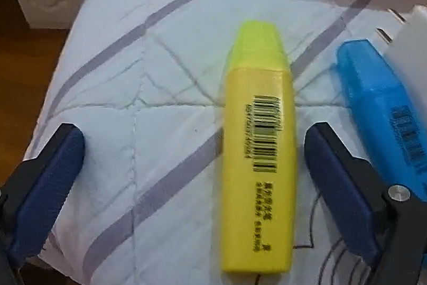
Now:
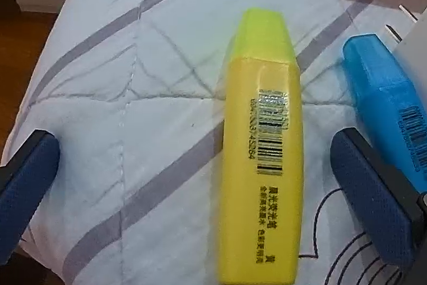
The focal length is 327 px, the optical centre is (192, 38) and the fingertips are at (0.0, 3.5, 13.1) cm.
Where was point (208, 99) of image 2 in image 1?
[210, 106]
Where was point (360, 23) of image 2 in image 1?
[353, 27]
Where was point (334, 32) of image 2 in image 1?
[328, 38]
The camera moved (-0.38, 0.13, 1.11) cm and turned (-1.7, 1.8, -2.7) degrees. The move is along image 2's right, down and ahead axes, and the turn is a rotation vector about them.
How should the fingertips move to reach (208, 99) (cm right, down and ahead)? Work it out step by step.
Same point in image 1: (210, 106)
Lens distortion: small
Without the rotation = (210, 106) rotated by (1.7, -1.8, 2.7) degrees = (197, 96)
Disparity in x = 197 - 208 = -11 px
Pixels from centre = 197 - 192 = 5 px
Depth = (focal length * move right - pixels from centre * move ahead) / disparity = (327 * (-0.38) - 5 * 1.11) / (-11) = (-124.26 - 5.55) / (-11) = -129.81 / (-11) = 11.8 cm
Right of the camera = (x - centre x) * depth / focal length = (208 - 192) * 11.8 / 327 = 0.6 cm
Down from the camera = (y - centre y) * depth / focal length = (99 - 38) * 11.8 / 327 = 2.2 cm
From the fingertips = (right, down, depth) - fingertips = (0.6, 2.2, 11.8) - (0.0, 3.5, 13.1) = (0.6, -1.3, -1.3) cm
Would closing now pinch that exact spot? maybe
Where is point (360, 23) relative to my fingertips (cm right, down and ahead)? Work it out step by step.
Same point in image 1: (353, 27)
Lens distortion: large, but it mostly cancels out here
Without the rotation = (353, 27) rotated by (1.7, -1.8, 2.7) degrees = (341, 25)
Disparity in x = 341 - 360 = -19 px
Pixels from centre = 341 - 192 = 149 px
Depth = (focal length * move right - pixels from centre * move ahead) / disparity = (327 * (-0.38) - 149 * 1.11) / (-19) = (-124.26 - 165.39) / (-19) = -289.65 / (-19) = 15.2 cm
Right of the camera ~ 8.6 cm
Down from the camera ~ -0.8 cm
From the fingertips = (right, down, depth) - fingertips = (8.6, -0.8, 15.2) - (0.0, 3.5, 13.1) = (8.6, -4.3, 2.1) cm
Would closing now pinch that exact spot? no
